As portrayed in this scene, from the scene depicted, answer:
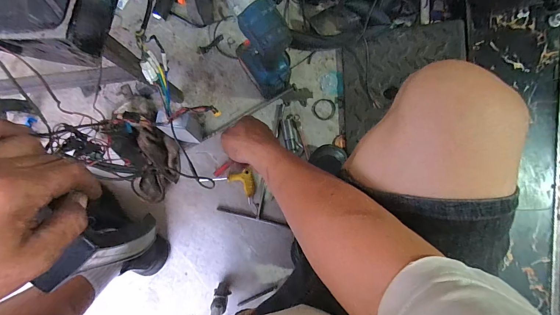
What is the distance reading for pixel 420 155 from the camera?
25.5 centimetres

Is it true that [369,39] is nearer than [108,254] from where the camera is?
No

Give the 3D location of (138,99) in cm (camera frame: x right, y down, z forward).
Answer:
(-32.5, -13.4, 67.6)

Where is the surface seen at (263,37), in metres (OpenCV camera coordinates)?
(-0.024, -0.175, 0.427)

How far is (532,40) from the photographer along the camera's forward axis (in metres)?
0.639

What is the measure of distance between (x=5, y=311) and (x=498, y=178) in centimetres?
55.9

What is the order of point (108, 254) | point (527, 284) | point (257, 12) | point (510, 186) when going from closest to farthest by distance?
1. point (510, 186)
2. point (108, 254)
3. point (257, 12)
4. point (527, 284)

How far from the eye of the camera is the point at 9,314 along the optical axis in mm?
362

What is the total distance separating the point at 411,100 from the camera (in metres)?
0.264

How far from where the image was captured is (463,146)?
0.780 ft

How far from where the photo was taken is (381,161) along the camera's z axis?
0.287 metres

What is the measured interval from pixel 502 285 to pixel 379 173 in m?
0.125

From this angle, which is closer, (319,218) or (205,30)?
(319,218)

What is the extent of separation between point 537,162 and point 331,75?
1.556 ft

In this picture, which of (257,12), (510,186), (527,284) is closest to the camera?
(510,186)

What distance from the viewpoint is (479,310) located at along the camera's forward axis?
173 mm

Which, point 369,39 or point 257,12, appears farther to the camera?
point 369,39

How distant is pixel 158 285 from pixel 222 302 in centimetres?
16.3

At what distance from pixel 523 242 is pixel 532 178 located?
0.134m

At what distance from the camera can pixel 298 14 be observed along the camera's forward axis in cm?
70.4

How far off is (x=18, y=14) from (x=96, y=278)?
42.2 cm

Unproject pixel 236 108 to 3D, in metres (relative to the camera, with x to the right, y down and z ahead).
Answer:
(-0.104, -0.118, 0.705)

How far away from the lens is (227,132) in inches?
17.66
